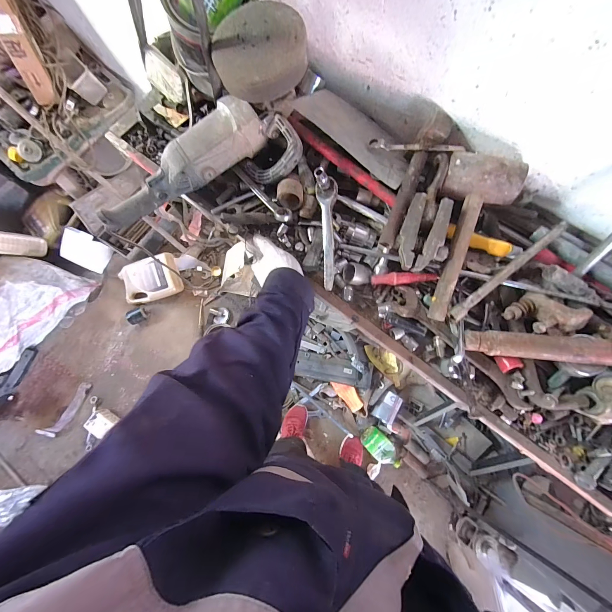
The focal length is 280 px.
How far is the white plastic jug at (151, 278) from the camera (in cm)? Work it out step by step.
Edges: (124, 288), (178, 270)
Actual span across the view ≈ 29.4 cm
Span in the image = √((178 - 124)² + (288 - 270)²) = 57 px
Depth = focal length · actual span / span in the image = 280 · 29.4 / 57 = 144.4 cm
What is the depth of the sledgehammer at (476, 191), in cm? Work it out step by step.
Edges: (491, 155), (442, 322)
Actual span across the view ≈ 29.1 cm
Span in the image = √((491 - 442)² + (322 - 155)²) = 174 px
Depth = focal length · actual span / span in the image = 280 · 29.1 / 174 = 46.8 cm
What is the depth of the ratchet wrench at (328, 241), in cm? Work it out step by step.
Edges: (322, 167), (331, 291)
Actual span across the view ≈ 22.3 cm
Span in the image = √((331 - 322)² + (291 - 167)²) = 124 px
Depth = focal length · actual span / span in the image = 280 · 22.3 / 124 = 50.4 cm
